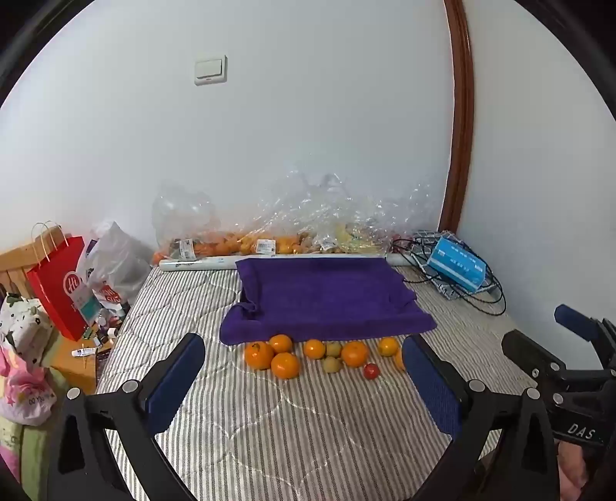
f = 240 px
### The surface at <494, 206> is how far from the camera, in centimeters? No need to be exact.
About 54 centimeters

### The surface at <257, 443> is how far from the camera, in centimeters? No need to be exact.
About 23 centimeters

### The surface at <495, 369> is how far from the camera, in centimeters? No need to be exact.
About 31 centimeters

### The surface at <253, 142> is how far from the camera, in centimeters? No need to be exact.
About 56 centimeters

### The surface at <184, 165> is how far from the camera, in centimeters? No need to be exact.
About 55 centimeters

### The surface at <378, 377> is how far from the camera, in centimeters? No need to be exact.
About 32 centimeters

